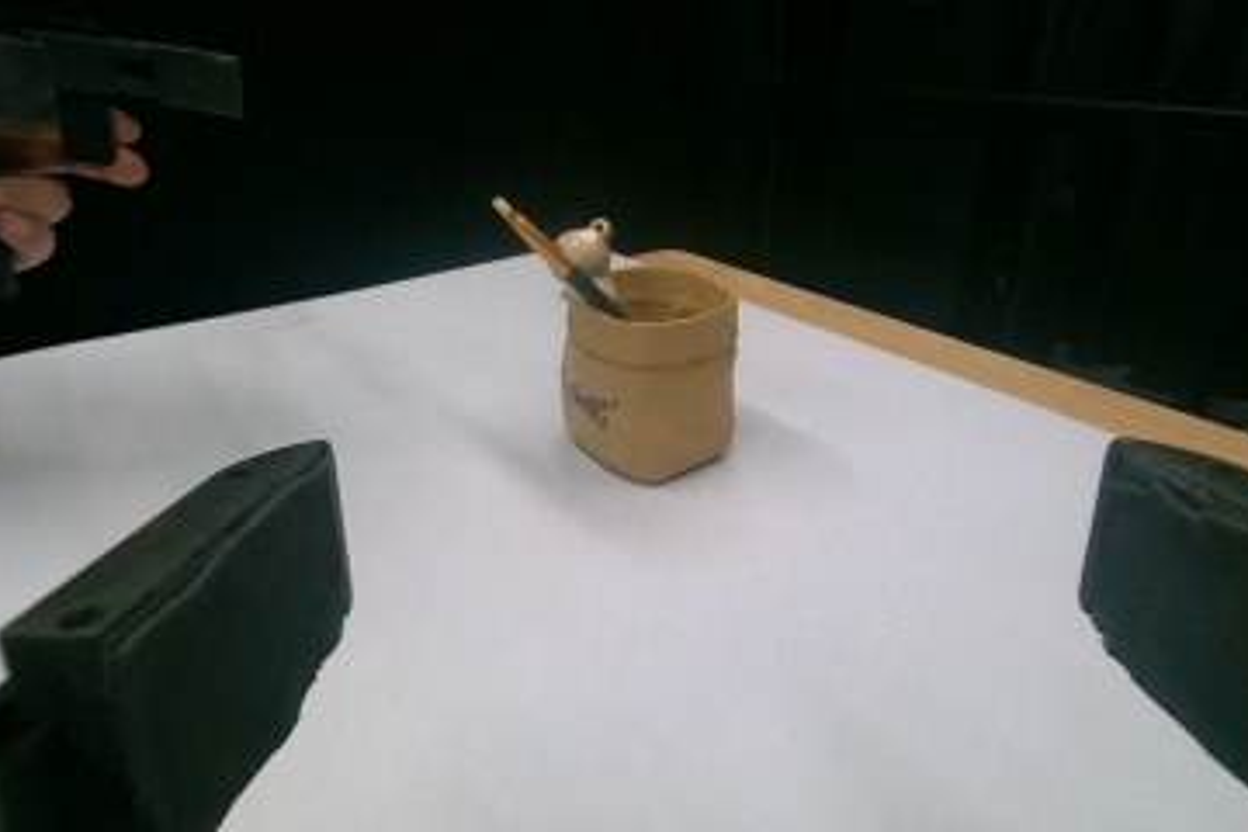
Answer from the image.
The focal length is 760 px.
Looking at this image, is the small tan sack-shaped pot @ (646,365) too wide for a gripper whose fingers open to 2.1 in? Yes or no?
Yes.
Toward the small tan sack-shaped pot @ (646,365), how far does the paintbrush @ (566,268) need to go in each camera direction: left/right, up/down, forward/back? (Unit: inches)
1.3 in right, 1.6 in down, 0.4 in back.
